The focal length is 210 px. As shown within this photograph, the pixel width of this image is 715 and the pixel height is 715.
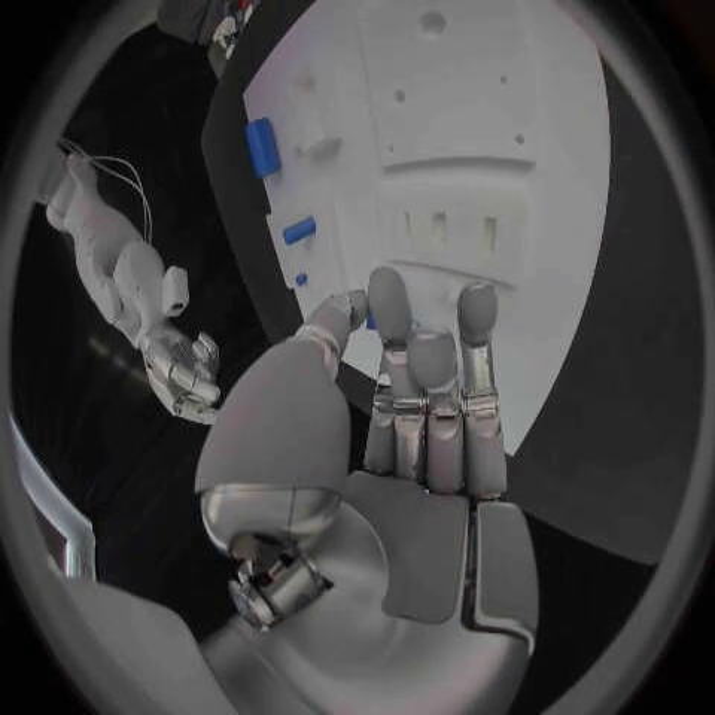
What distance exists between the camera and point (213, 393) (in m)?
0.23

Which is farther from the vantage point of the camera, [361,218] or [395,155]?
[361,218]

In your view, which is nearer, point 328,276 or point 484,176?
point 484,176

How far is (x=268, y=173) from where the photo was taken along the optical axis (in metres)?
0.19

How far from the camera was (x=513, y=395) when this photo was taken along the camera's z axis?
165 mm

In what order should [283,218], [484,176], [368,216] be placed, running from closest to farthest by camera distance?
[484,176] → [368,216] → [283,218]

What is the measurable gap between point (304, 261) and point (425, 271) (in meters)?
0.16

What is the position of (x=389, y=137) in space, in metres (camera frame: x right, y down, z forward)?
(0.020, -0.127, 0.115)

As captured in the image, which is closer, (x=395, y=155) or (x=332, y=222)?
(x=395, y=155)

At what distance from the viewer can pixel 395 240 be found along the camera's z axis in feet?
0.52

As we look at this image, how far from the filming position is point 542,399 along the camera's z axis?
142mm

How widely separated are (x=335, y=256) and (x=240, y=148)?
222 mm

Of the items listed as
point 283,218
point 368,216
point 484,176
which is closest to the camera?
point 484,176

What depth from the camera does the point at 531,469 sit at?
0.628 feet

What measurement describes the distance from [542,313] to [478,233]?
0.225 feet

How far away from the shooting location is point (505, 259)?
0.11m

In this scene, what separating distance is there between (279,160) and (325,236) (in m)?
0.10

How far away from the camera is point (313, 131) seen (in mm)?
130

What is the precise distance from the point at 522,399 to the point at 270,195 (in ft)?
1.16

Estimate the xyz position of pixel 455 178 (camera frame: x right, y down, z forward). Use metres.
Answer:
(0.063, -0.097, 0.110)

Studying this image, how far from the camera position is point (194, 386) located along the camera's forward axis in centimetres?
21.3

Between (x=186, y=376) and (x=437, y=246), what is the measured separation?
296mm

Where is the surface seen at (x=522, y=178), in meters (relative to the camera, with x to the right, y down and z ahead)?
(0.098, -0.088, 0.084)
